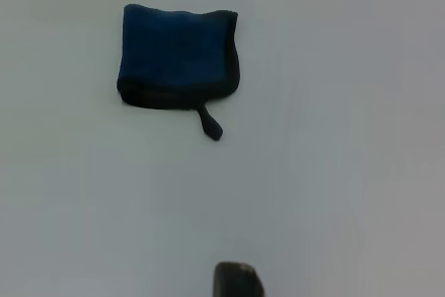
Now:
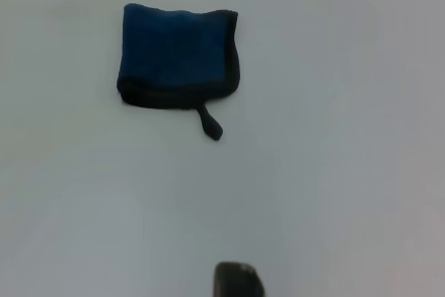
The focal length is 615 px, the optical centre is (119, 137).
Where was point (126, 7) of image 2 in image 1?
[126, 8]
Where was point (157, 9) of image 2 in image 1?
[157, 10]
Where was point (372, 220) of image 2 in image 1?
[372, 220]
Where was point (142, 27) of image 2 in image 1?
[142, 28]
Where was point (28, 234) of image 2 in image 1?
[28, 234]
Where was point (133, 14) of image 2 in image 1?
[133, 15]
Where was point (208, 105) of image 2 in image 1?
[208, 106]
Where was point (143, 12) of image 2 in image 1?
[143, 13]
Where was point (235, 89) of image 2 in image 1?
[235, 89]
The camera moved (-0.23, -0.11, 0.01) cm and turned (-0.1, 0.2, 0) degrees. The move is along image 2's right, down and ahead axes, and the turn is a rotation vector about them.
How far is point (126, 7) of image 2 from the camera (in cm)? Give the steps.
Match in image 1: (126, 8)
Lens distortion: small
Without the rotation = (126, 8) rotated by (0.1, -0.2, 0) degrees = (124, 7)
Shift in x = 124 - 126 = -2 px, too small to triangulate
Depth by eye ~ 62.0 cm
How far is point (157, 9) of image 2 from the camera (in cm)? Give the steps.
Match in image 1: (157, 10)
Lens distortion: small
Without the rotation = (157, 10) rotated by (0.1, -0.2, 0) degrees = (155, 9)
Shift in x = 155 - 157 = -2 px, too small to triangulate
Depth by eye ~ 62.4 cm
